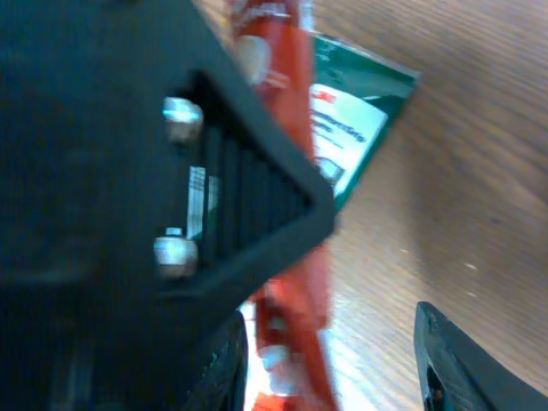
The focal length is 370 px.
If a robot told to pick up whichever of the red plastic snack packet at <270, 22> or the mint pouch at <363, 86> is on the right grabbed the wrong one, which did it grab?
The red plastic snack packet.
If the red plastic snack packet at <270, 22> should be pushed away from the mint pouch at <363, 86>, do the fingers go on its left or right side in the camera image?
Right.
